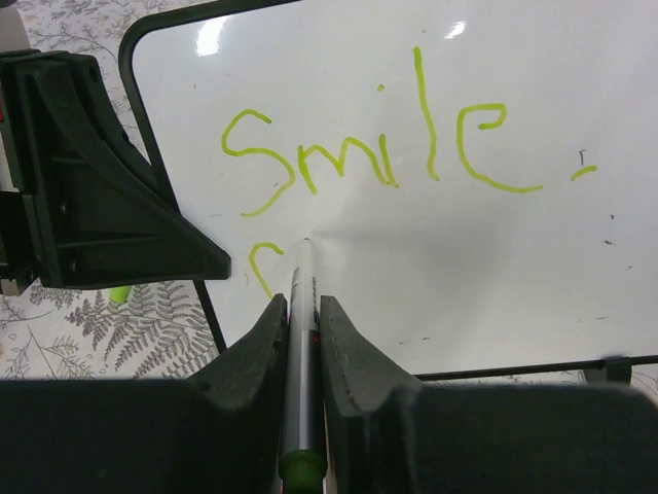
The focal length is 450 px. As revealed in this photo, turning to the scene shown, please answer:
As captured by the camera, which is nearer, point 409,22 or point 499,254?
point 409,22

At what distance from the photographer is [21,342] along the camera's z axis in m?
0.33

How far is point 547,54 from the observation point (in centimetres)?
18.0

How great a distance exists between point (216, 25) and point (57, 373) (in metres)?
0.28

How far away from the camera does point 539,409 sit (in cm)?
3.4

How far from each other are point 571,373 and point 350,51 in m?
0.23

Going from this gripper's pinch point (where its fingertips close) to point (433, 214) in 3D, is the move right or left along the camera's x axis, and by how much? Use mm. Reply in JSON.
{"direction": "right", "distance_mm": 60}

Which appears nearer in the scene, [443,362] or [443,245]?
[443,245]

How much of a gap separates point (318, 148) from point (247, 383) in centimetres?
14.9

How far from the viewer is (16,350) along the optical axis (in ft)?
1.07

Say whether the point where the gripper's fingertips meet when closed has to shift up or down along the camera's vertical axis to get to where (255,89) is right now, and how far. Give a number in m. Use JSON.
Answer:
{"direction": "up", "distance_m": 0.088}

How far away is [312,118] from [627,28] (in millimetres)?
127

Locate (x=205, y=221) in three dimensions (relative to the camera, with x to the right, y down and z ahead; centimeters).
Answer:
(-6.4, -1.3, 22.8)

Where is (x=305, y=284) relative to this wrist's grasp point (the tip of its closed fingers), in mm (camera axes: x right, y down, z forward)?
(-1, -6, 17)

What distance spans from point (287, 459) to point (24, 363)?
0.33m

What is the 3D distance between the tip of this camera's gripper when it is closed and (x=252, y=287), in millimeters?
108

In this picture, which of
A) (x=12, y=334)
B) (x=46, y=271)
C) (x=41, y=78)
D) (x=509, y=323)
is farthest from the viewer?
(x=12, y=334)

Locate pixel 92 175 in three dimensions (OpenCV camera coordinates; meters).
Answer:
(-0.108, -0.033, 0.198)

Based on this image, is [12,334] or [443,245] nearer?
[443,245]

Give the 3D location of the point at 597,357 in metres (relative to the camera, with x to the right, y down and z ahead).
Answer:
(0.156, 0.064, 0.263)

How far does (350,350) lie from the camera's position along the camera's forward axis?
0.10 meters

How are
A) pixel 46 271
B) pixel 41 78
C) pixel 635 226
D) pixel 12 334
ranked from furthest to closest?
pixel 12 334 > pixel 635 226 > pixel 46 271 > pixel 41 78

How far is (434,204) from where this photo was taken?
0.22m

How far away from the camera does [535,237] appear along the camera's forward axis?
0.23 meters

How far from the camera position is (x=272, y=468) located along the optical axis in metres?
0.08

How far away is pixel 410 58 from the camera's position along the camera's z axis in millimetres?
183

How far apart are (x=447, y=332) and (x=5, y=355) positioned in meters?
0.33
